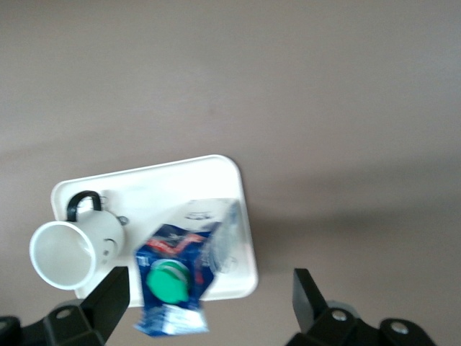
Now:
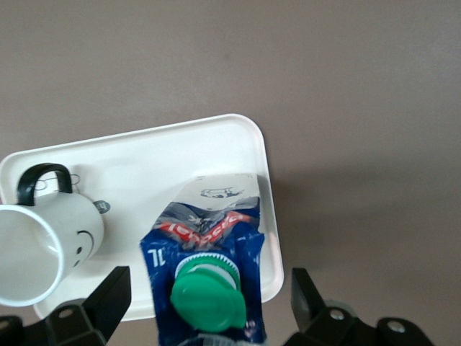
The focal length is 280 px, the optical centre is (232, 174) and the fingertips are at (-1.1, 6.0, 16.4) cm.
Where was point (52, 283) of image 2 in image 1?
[86, 275]
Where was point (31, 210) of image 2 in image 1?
[74, 225]
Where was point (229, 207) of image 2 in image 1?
[196, 229]
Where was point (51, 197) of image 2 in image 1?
[88, 214]
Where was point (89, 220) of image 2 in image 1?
[113, 231]
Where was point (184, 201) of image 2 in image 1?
[171, 222]
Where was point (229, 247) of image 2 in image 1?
[183, 257]
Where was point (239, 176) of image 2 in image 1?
[219, 201]
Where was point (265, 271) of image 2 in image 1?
[242, 272]
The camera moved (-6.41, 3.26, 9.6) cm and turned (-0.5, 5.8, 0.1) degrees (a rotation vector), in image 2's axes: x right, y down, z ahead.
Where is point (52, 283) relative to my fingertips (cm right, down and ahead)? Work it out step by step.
Match in image 1: (86, 275)
Lens distortion: small
With the camera's turn undone = (86, 275) rotated by (0.5, -5.8, -0.1) degrees = (49, 279)
Shift in y = 279 - 283 = -4 px, too small to triangulate
Depth by eye ≈ 27.8 cm
Right of the camera ≈ -18.1 cm
Down from the camera ≈ 11.0 cm
From the fingertips = (right, down, depth) - fingertips = (-18.1, 11.0, 27.8) - (-1.1, 6.0, 16.4) = (-17.0, 5.0, 11.4) cm
Between the fingers? no
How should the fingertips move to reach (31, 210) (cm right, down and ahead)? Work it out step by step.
Match in image 1: (74, 225)
Lens distortion: small
With the camera's turn undone = (74, 225) rotated by (0.5, -5.8, -0.1) degrees = (35, 226)
Shift in y = 226 - 210 = 16 px
Pixels from centre = 226 - 174 = 52 px
Depth = (focal length · move down - pixels from centre · move ahead) / shift = (280 · 3.26 - 52 · 9.6) / 16 = (912.8 - 499.2) / 16 = 413.6 / 16 = 25.9 cm
Right of the camera ≈ -18.9 cm
Down from the camera ≈ 3.4 cm
From the fingertips = (right, down, depth) - fingertips = (-18.9, 3.4, 25.9) - (-1.1, 6.0, 16.4) = (-17.8, -2.6, 9.5) cm
Between the fingers? no
